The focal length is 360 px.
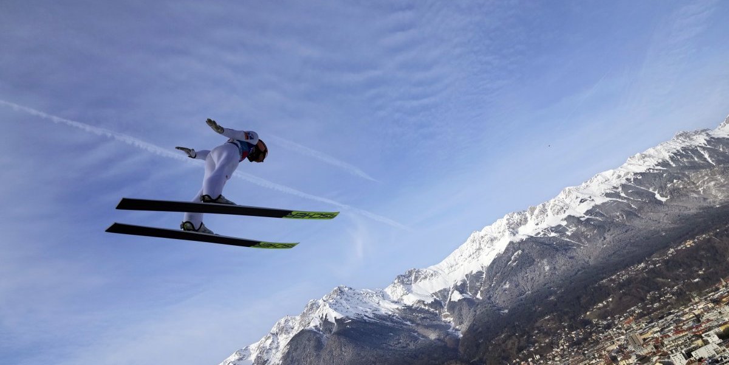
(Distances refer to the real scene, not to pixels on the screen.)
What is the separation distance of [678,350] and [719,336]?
333 inches

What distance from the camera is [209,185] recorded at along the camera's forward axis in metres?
10.2

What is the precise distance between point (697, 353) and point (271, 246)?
89.7m

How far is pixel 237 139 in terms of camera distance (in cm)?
1047

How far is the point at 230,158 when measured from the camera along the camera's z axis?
10430 millimetres

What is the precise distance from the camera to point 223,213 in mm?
10859

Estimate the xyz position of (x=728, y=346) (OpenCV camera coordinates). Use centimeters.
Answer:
(6576, 2956, 6556)

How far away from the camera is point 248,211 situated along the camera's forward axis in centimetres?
1087

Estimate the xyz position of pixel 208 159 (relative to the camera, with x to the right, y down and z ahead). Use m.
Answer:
(-4.63, -0.67, 10.75)

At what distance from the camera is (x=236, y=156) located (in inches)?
417

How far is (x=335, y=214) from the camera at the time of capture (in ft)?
42.1

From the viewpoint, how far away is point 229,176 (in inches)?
426

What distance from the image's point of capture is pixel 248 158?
1141cm

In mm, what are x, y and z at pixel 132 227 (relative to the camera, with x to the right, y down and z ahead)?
(-6852, 1320, 10734)
